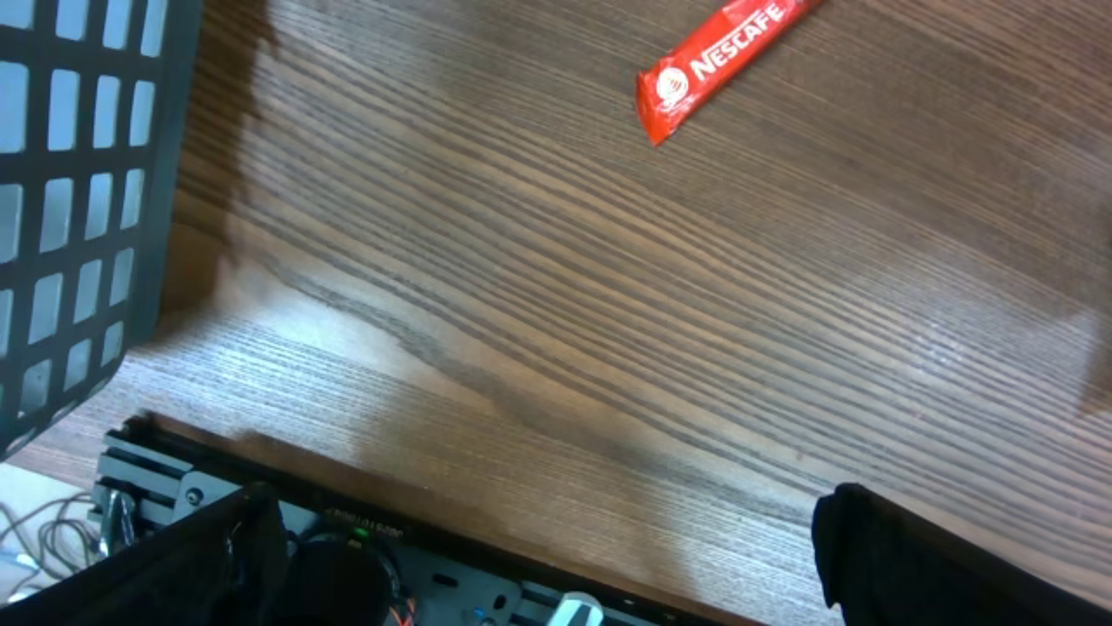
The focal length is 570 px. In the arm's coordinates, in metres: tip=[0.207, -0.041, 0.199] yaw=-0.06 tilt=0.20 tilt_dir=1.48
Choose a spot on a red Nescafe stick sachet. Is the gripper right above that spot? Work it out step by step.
Red Nescafe stick sachet: at (678, 86)
Where the gripper would land: (554, 275)
Error right in the picture ~ 0.058 m
Error up in the picture ~ 0.095 m
Picture right, in the arm's axes = (cos(yaw), sin(yaw)) = (cos(-0.06), sin(-0.06)) = (0.998, -0.060)
Picture up, in the arm's axes = (-sin(yaw), cos(yaw)) = (0.060, 0.998)
Move = error right * picture right + error up * picture up = 0.058 * (0.998, -0.060) + 0.095 * (0.060, 0.998) = (0.064, 0.091) m
New position = tip + move = (0.207, -0.041) + (0.064, 0.091) = (0.271, 0.050) m
Distance to move = sqrt(0.064**2 + 0.091**2) = 0.111 m
Lined up (within 0.02 m)? 0.111 >= 0.02, so no
